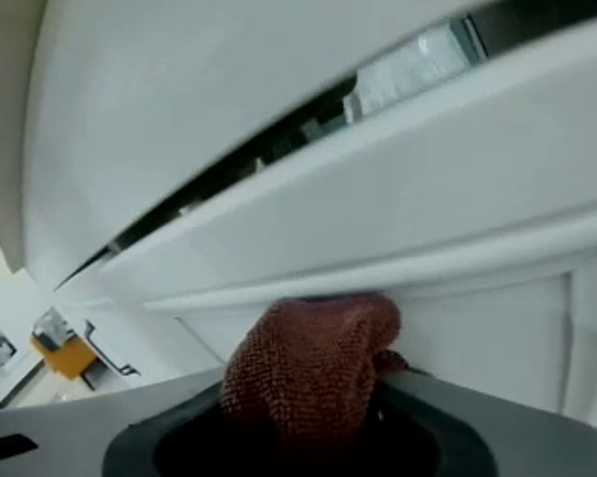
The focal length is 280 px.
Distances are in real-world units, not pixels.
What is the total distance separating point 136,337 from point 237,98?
0.267m

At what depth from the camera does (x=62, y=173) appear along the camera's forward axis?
0.123 m

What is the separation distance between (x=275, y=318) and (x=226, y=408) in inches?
1.15

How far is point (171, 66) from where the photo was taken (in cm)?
5.9

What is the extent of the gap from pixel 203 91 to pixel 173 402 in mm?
81

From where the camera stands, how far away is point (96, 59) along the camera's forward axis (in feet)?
0.220

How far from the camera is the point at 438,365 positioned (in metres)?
0.097

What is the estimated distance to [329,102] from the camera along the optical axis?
53mm

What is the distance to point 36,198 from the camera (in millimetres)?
173

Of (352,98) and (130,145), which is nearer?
(352,98)

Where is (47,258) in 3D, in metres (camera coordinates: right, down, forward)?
(-0.297, 0.027, 0.273)

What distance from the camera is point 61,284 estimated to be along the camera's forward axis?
0.320 m

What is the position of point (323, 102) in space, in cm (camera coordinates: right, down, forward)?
(0.5, -2.7, 5.3)

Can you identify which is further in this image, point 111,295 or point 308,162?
point 111,295

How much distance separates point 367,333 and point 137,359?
1.155 ft

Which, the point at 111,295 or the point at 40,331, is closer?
the point at 111,295

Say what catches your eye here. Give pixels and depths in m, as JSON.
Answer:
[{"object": "bunched dark-red cloth", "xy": [301, 387], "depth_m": 0.069}]

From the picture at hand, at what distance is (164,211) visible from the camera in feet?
0.336
